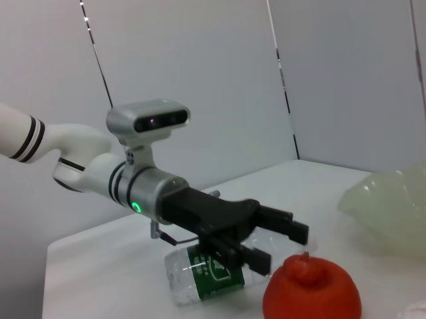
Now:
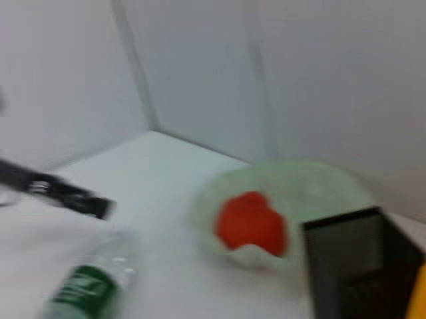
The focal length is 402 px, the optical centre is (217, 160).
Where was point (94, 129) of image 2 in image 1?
[246, 153]
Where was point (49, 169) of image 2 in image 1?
[206, 187]
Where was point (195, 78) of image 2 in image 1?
[347, 95]
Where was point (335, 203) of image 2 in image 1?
out of view
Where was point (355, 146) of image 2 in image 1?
out of view
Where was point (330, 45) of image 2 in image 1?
out of view
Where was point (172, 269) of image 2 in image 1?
[330, 256]
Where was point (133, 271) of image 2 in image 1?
[291, 254]
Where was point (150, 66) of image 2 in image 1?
[301, 93]
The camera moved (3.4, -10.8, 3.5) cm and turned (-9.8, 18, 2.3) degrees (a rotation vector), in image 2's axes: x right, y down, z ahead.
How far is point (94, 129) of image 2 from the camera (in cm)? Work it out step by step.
In image 1: (246, 153)
Lens distortion: small
Without the rotation = (246, 153) rotated by (9.8, -18, -2.3) degrees = (115, 83)
Shift in y = 83 - 129 = -46 px
Pixels from centre = 83 - 160 = -77 px
Depth = (focal length * move down - pixels from centre * move ahead) / shift = (402 * (-10.8) - (-77) * 3.5) / (-46) = (-4341.6 - (-269.5)) / (-46) = -4072.1 / (-46) = 88.5 cm
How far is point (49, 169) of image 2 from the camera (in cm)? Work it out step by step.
In image 1: (206, 187)
Lens distortion: small
Without the rotation = (206, 187) rotated by (9.8, -18, -2.3) degrees = (73, 120)
Shift in y = 120 - 169 = -49 px
Pixels from centre = 120 - 160 = -40 px
Depth = (focal length * move down - pixels from centre * move ahead) / shift = (402 * (-10.8) - (-40) * 3.5) / (-49) = (-4341.6 - (-140)) / (-49) = -4201.6 / (-49) = 85.7 cm
